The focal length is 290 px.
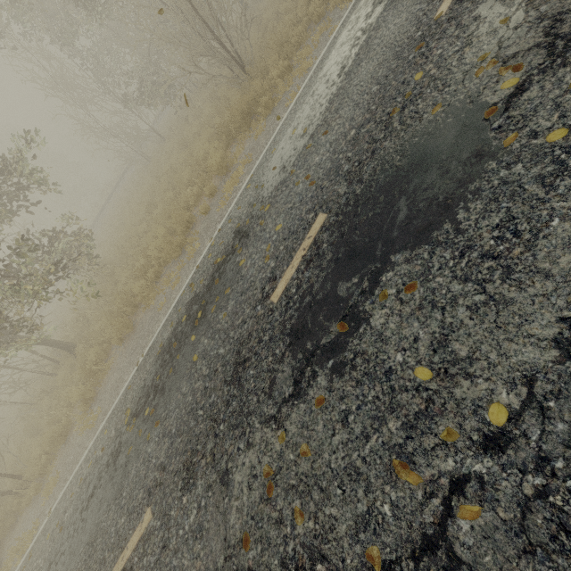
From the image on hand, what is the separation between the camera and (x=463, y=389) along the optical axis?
222 cm

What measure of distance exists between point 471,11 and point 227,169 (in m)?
6.74

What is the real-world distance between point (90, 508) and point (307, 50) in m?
12.2

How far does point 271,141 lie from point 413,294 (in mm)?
5936

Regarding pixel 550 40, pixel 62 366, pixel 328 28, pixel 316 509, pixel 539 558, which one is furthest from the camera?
pixel 62 366

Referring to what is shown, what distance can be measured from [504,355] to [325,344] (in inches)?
64.1

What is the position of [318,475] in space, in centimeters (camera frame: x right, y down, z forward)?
(31, 178, 269)

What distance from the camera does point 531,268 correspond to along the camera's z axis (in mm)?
2246

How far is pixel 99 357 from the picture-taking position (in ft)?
31.1

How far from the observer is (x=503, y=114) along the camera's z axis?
2932 mm

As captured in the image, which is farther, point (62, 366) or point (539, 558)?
point (62, 366)

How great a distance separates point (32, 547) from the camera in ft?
22.2

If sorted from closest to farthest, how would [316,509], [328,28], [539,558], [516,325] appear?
[539,558] → [516,325] → [316,509] → [328,28]

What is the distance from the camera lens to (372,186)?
149 inches

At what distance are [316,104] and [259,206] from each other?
2.53m

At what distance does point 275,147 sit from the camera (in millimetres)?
6750

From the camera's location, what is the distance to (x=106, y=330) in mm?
10438

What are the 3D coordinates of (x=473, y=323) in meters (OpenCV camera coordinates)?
(1.55, 0.31, 2.35)

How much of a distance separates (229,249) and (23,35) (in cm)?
1817

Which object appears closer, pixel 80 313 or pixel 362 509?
pixel 362 509

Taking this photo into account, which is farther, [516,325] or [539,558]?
[516,325]

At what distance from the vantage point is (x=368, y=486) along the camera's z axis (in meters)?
2.38

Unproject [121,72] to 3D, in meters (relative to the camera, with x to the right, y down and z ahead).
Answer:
(-10.57, -13.74, 18.44)
